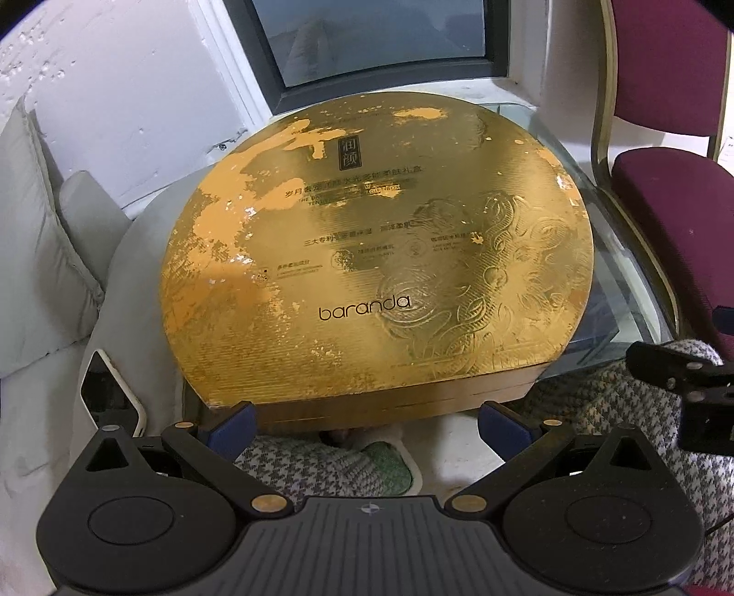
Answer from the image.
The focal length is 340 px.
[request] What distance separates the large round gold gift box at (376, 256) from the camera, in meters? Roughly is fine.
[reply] 0.23
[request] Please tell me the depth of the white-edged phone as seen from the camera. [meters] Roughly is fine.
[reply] 0.32
